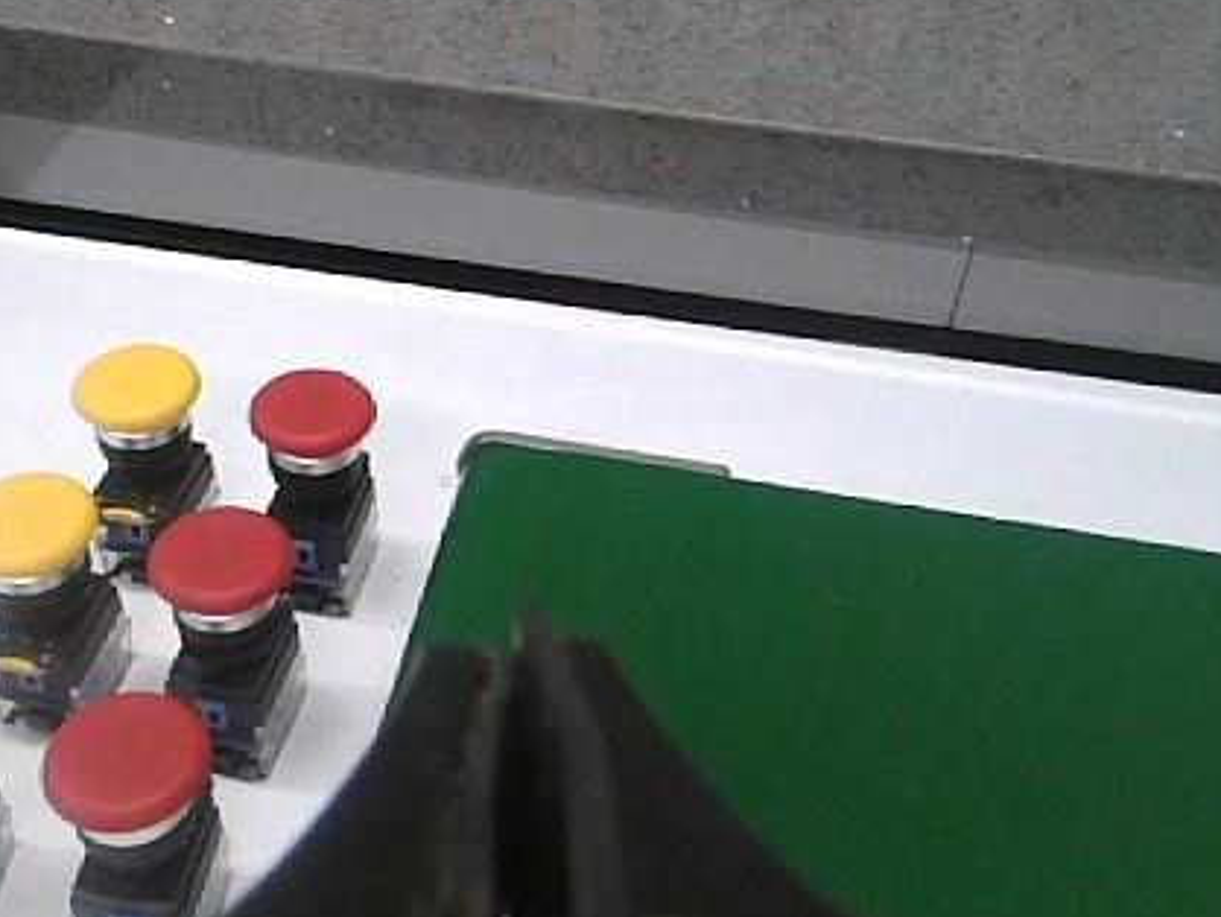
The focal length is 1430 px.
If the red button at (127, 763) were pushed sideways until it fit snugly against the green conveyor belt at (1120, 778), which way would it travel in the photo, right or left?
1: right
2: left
1
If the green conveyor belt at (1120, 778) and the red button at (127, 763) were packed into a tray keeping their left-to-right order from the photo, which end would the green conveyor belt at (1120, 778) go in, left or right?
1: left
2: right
2
